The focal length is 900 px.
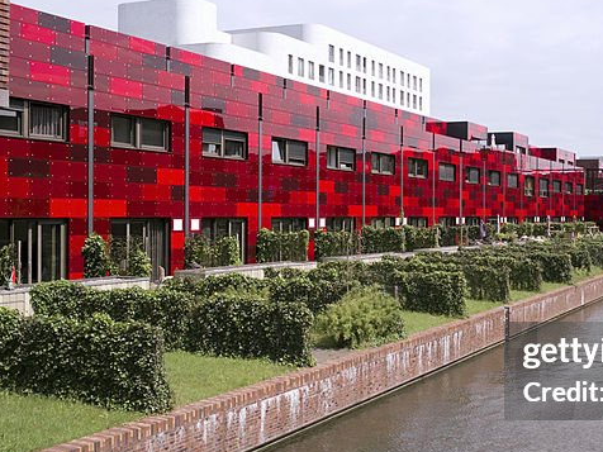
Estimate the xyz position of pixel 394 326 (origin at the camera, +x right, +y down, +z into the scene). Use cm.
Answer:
(201, 215, 1927)

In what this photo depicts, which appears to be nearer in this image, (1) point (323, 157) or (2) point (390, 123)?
(1) point (323, 157)

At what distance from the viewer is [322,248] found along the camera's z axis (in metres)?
38.6

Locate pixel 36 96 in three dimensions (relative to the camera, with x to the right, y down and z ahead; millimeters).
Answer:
(-7180, -3522, 25205)

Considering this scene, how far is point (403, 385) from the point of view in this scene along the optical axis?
18.8 m

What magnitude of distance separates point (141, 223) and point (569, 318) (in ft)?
49.5

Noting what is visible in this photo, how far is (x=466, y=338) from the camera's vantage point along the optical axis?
73.7 ft

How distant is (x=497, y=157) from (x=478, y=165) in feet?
15.7

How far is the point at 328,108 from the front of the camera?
4152 centimetres

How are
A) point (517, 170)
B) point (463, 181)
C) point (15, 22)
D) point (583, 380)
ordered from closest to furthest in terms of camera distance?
point (583, 380) < point (15, 22) < point (463, 181) < point (517, 170)

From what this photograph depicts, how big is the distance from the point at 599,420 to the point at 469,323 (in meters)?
7.09

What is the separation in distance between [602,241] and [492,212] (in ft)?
47.1

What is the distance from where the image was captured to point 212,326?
17.0 metres

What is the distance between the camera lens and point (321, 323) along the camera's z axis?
18633mm

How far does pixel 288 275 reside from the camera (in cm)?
2464

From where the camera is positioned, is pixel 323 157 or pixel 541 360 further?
pixel 323 157

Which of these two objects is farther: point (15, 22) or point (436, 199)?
point (436, 199)

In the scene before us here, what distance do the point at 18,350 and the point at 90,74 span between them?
14919 millimetres

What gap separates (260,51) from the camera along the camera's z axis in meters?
79.6

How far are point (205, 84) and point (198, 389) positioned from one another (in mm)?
20022

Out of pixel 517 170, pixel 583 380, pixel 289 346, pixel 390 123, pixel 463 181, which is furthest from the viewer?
pixel 517 170

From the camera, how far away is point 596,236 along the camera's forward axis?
59.6 metres

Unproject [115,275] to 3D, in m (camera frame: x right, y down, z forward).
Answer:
(-5.24, 1.40, 26.15)
